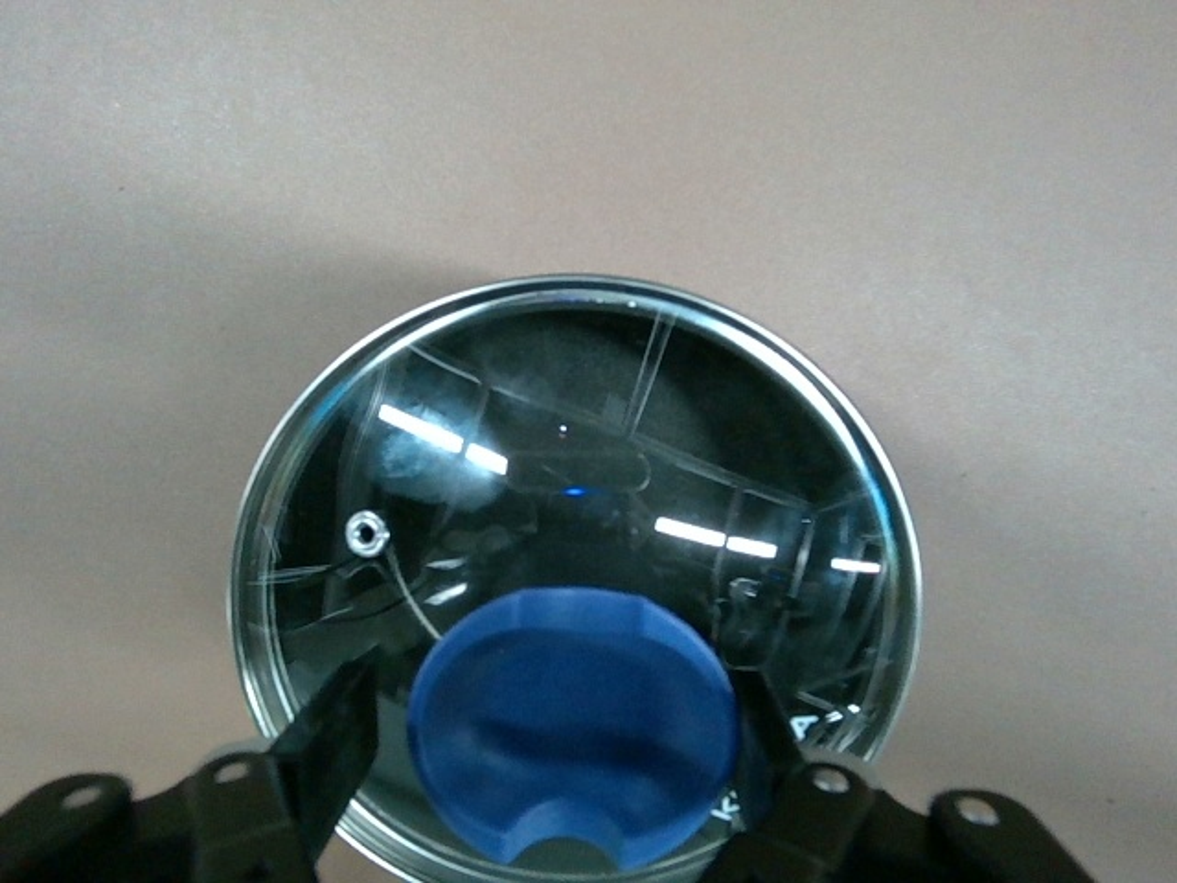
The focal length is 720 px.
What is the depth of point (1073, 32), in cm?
22.5
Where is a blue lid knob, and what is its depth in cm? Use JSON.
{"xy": [574, 727], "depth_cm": 13.0}
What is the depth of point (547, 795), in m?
0.131
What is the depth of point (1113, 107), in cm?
22.9
